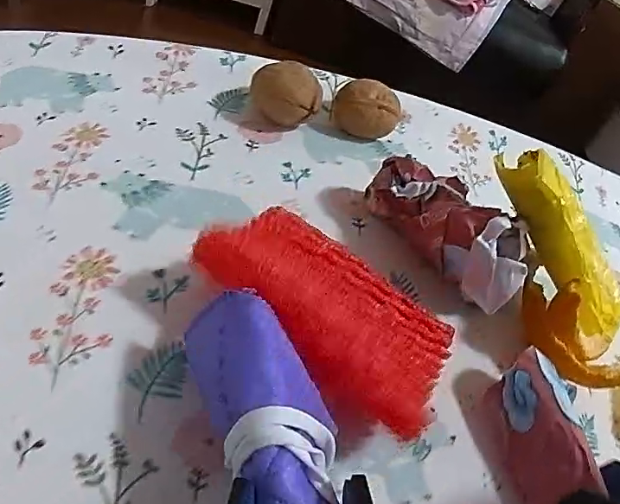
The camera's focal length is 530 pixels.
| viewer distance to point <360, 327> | 17.2 cm |
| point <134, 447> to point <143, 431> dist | 0.6 cm |
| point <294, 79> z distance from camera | 26.5 cm |
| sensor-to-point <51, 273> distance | 18.2 cm |
